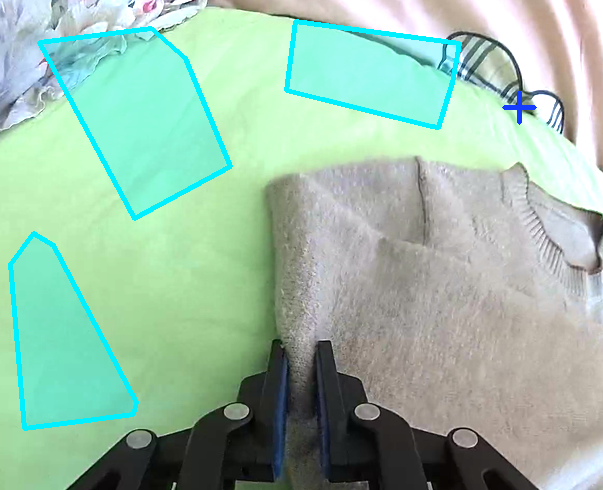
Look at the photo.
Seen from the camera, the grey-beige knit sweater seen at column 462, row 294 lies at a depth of 5 in.
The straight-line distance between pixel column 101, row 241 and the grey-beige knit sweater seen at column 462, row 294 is 7 in.
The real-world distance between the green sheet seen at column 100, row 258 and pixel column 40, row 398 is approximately 3 in.
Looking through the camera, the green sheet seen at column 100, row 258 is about 5 in away.
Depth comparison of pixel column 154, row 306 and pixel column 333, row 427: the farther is pixel column 154, row 306.
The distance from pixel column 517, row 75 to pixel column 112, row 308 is 16 in.
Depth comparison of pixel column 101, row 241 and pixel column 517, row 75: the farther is pixel column 517, row 75.
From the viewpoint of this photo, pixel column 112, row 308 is 4 in away.
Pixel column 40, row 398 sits 3 in from the camera.
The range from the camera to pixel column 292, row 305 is 5 in.
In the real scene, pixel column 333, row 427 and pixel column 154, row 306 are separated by 3 in, point to point.
